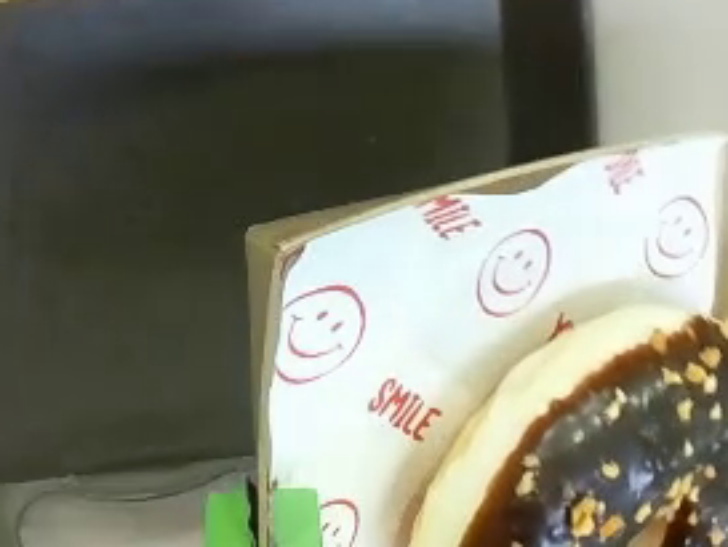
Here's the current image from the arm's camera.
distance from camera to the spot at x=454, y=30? About 262 mm
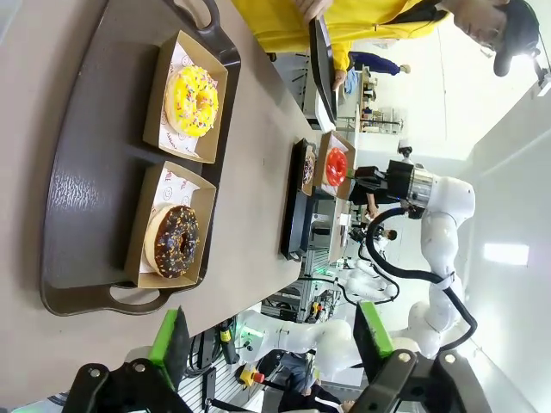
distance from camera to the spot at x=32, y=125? About 198 mm
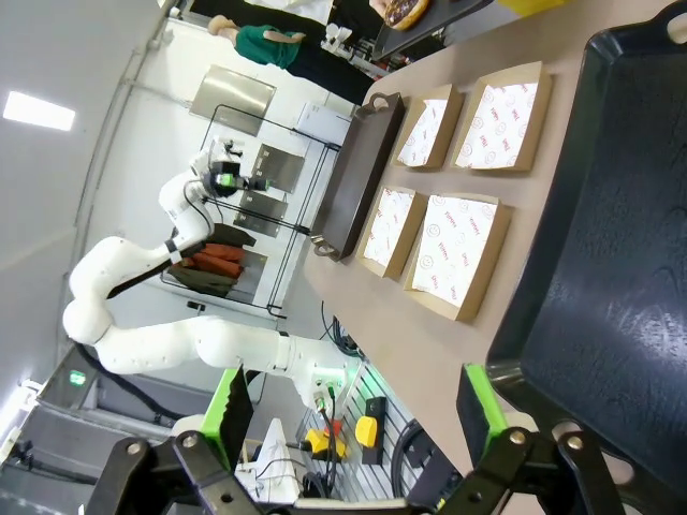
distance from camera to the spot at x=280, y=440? About 1093 mm
